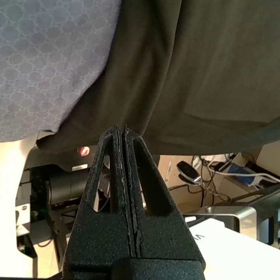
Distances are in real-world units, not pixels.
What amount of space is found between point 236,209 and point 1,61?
16.88 inches

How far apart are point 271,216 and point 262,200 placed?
0.158 feet

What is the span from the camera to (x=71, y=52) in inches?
5.31

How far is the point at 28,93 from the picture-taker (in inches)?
5.40

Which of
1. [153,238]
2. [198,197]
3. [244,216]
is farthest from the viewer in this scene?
[198,197]

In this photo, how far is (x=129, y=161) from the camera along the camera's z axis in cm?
9.9

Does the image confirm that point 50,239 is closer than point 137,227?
No

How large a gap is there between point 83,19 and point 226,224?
39.4 cm

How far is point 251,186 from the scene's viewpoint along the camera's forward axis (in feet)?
4.267

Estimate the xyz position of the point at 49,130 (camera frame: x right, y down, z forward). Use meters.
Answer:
(-0.065, -0.007, 0.177)

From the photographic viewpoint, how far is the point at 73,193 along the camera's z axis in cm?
60.0

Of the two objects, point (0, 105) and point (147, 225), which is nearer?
point (147, 225)

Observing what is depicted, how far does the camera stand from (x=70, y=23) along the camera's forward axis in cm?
12.3

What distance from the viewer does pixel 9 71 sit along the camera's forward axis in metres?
0.121

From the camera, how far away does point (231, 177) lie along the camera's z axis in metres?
1.343

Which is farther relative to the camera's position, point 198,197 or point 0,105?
point 198,197

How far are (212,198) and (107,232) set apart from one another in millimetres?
1374

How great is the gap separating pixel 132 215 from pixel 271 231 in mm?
521

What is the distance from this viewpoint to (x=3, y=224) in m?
0.458

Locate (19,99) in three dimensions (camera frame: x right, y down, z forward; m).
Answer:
(-0.067, -0.023, 0.136)

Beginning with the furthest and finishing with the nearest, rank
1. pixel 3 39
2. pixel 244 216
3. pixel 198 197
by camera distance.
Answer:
pixel 198 197, pixel 244 216, pixel 3 39

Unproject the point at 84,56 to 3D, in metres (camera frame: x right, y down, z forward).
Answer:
(-0.031, -0.047, 0.142)
